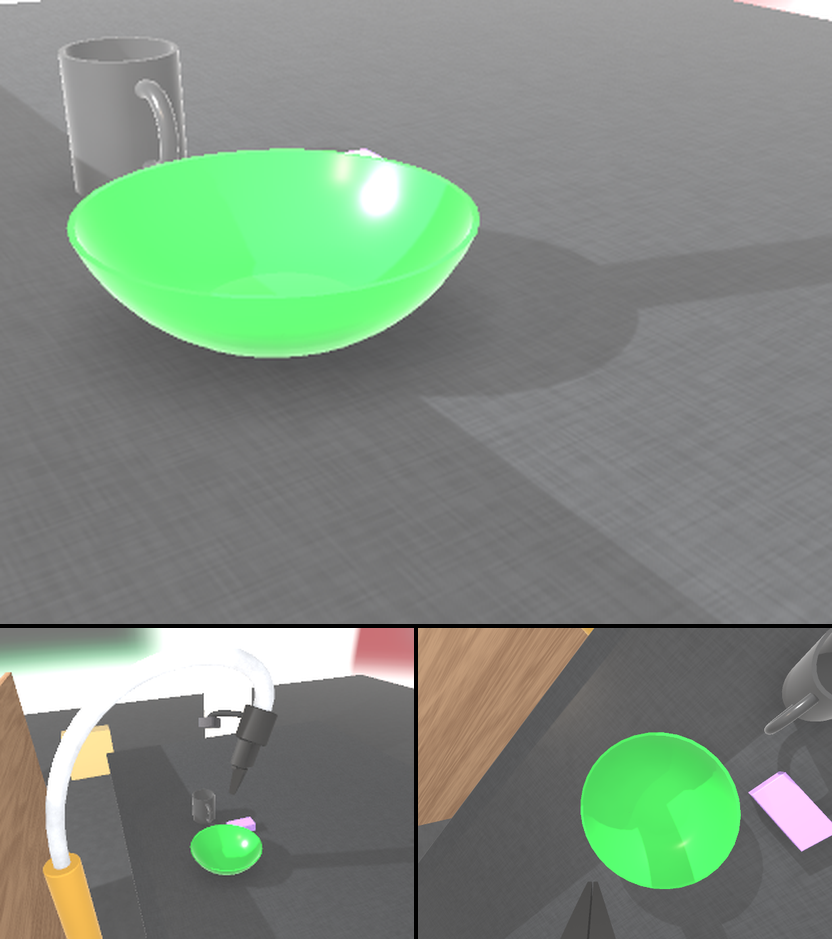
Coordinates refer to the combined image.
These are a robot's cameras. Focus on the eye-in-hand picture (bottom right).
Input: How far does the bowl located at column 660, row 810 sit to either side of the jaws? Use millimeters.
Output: right 80 mm
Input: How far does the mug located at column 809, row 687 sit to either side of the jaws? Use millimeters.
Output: right 171 mm
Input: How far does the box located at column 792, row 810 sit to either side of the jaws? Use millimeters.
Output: right 198 mm
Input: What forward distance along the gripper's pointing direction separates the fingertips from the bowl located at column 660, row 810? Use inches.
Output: around 7.2 in
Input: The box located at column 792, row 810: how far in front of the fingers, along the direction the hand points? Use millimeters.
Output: around 117 mm
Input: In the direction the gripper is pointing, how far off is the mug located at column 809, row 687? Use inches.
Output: around 4.1 in
